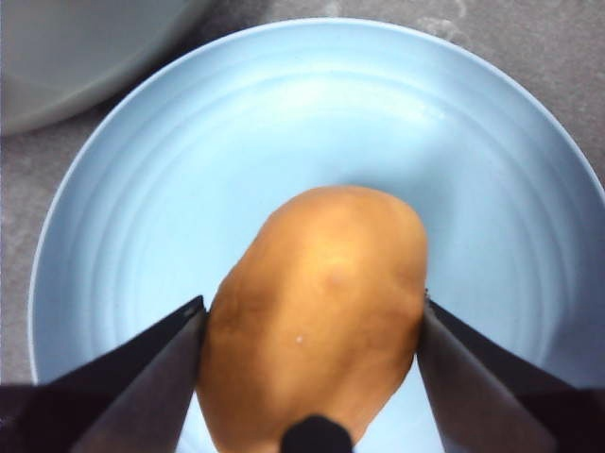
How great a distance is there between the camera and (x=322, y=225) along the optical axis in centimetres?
11.1

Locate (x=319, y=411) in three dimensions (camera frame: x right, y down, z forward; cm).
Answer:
(0.2, 4.2, 9.7)

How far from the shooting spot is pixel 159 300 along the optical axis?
16.8cm

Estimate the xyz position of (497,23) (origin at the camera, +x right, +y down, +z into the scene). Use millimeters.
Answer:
(78, -85, 179)

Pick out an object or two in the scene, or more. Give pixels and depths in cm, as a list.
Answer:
- plate [312, 103]: 17.1 cm
- potato [318, 301]: 10.1 cm

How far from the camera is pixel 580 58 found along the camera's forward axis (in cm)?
17.4

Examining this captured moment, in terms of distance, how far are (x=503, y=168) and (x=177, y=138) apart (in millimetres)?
127

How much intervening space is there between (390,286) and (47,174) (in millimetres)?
158

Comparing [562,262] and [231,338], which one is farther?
[562,262]

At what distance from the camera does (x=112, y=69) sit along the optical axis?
147mm

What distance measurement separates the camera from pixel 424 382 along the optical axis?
0.390 feet

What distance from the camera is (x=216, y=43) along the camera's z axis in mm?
157

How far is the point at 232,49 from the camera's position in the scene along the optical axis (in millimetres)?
159

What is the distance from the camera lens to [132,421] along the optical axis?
8.5 centimetres

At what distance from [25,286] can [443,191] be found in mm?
175

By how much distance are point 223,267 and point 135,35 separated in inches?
3.42

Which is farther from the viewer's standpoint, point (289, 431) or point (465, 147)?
point (465, 147)

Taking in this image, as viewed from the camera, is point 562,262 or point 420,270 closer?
point 420,270
